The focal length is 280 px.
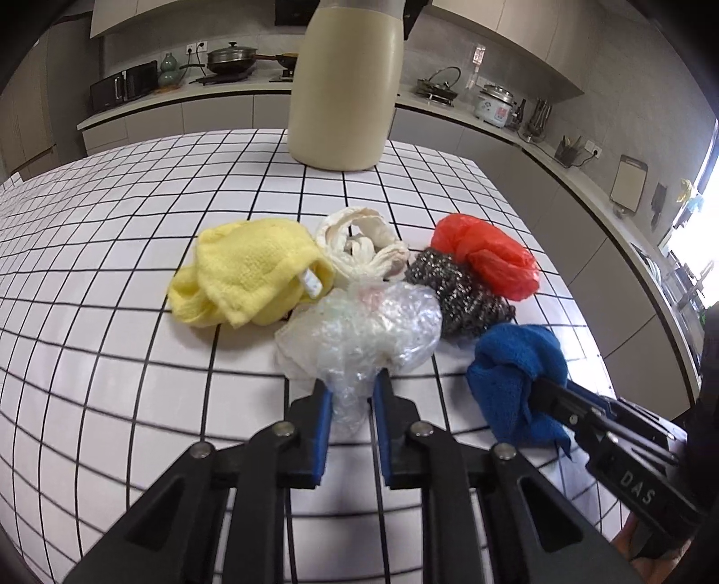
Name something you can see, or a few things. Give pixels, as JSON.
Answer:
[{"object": "crumpled clear plastic bag", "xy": [360, 328]}]

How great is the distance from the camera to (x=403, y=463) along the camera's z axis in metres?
0.068

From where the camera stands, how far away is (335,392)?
0.108 m

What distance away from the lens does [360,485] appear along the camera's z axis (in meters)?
0.117

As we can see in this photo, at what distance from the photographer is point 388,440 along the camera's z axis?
0.075 m

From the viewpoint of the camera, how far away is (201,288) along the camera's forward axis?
0.124m

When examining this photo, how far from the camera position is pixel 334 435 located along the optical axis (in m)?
0.131

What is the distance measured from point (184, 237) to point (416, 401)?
218mm

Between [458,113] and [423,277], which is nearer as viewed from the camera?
[423,277]

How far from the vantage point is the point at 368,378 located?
11.2cm

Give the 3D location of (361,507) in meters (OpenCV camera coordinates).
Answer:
(0.005, 0.100, 0.109)

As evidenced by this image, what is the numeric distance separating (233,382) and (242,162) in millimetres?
280

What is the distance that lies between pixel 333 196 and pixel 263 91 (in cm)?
136.0

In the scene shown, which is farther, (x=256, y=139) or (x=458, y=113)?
(x=458, y=113)

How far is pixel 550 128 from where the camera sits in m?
1.432

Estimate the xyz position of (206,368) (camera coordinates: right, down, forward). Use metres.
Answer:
(-0.083, 0.036, 0.139)

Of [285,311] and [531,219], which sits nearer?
[285,311]

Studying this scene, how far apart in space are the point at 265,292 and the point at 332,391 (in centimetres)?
6.0
